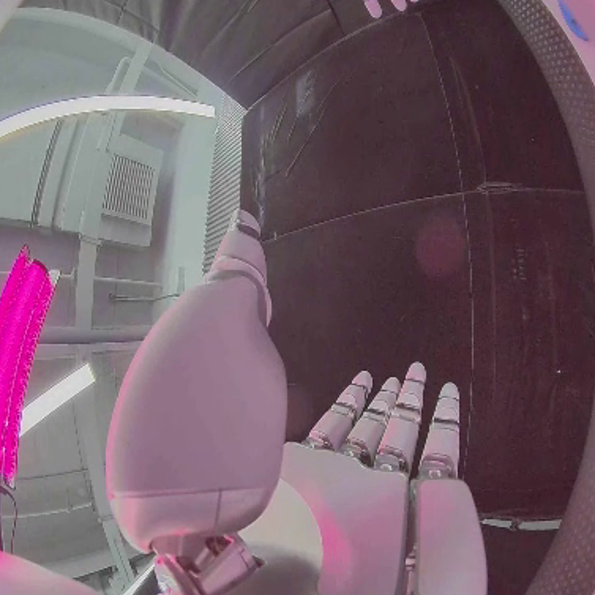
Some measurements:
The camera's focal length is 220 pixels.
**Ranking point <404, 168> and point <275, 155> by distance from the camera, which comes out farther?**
point <275, 155>

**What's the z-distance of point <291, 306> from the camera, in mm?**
846

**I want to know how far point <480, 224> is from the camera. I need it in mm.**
472

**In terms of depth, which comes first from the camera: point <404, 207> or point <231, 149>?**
point <404, 207>

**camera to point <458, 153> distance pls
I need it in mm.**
502

